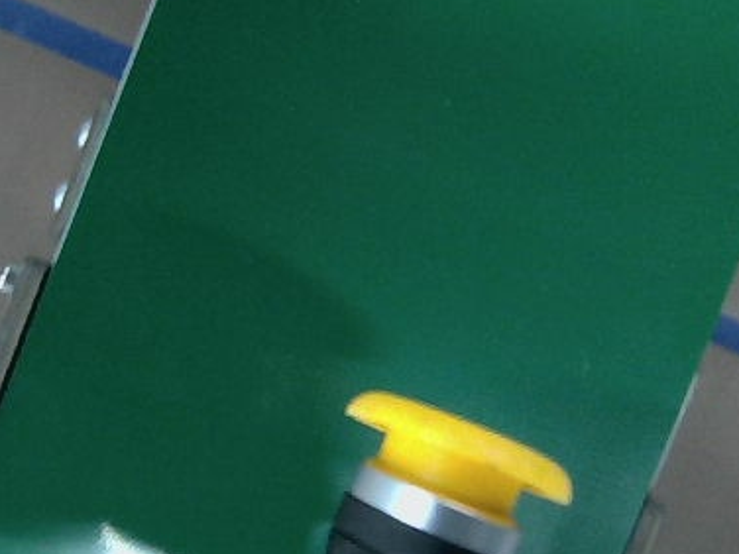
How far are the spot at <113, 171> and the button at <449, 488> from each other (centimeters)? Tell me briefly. A string stretched from the spot at <113, 171> to the button at <449, 488> would measure 10 cm.
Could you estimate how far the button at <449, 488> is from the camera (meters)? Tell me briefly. The button at <449, 488> lies at roughly 0.14 m from the camera.
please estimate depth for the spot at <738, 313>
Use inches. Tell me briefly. In camera coordinates, the spot at <738, 313> has a depth of 12 in.
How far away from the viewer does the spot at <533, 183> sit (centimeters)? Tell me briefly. In camera coordinates, the spot at <533, 183> has a depth of 21 cm.
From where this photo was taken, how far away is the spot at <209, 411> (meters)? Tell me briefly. From the lens, the spot at <209, 411> is about 0.20 m away.
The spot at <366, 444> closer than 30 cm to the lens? yes
